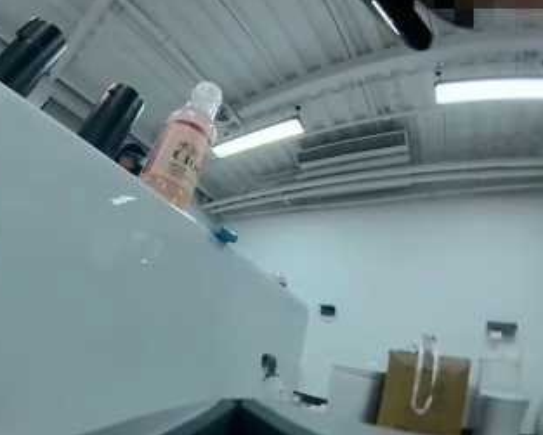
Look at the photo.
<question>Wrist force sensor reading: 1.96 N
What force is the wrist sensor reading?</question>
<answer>The wrist force sensor reads 1.96 N.</answer>
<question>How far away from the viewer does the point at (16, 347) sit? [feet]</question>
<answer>Maybe 0.3 feet.</answer>
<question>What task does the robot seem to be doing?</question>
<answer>Possibly reaching for items on a white surface</answer>
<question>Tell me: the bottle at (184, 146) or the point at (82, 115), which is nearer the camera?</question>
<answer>The bottle at (184, 146) is in front.</answer>
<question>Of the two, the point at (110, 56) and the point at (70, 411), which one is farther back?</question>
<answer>I'd go with the point at (110, 56).</answer>
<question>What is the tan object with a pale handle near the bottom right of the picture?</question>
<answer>A paper bag</answer>
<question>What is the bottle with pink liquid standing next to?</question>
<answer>A black cylindrical container</answer>
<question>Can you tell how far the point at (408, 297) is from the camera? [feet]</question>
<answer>8.2 feet.</answer>
